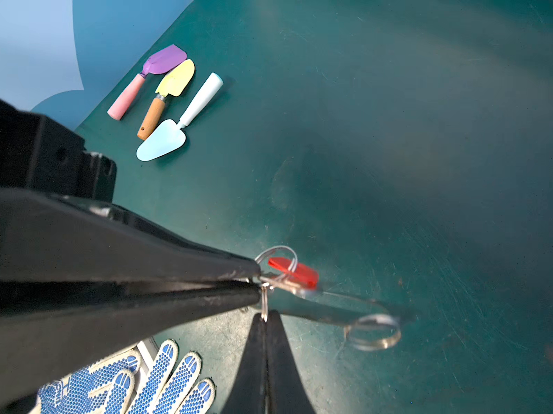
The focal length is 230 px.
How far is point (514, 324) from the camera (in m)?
0.235
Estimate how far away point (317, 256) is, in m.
0.307
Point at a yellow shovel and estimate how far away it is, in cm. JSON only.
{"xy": [172, 85], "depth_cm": 47.4}
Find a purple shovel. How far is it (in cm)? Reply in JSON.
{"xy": [165, 59], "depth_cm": 50.7}
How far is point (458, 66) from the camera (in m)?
0.330
